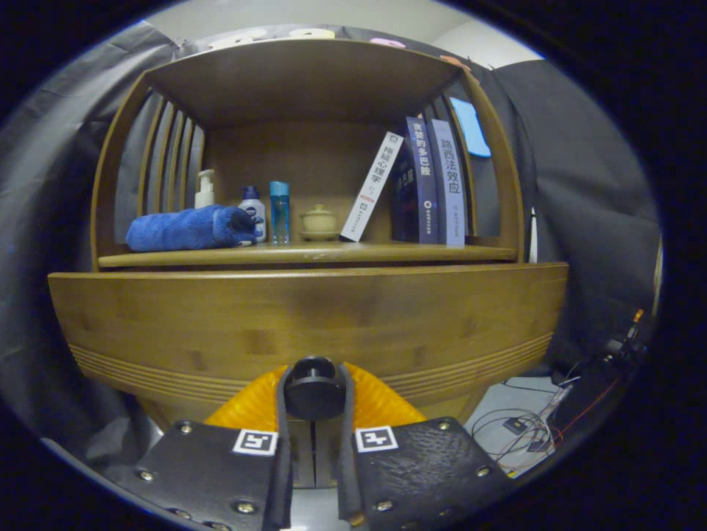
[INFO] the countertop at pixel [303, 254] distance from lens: 0.218 m
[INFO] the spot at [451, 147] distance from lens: 0.332 m
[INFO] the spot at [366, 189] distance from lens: 0.395 m
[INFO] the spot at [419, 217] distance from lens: 0.377 m
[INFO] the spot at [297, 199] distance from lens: 0.546 m
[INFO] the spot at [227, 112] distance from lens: 0.394 m
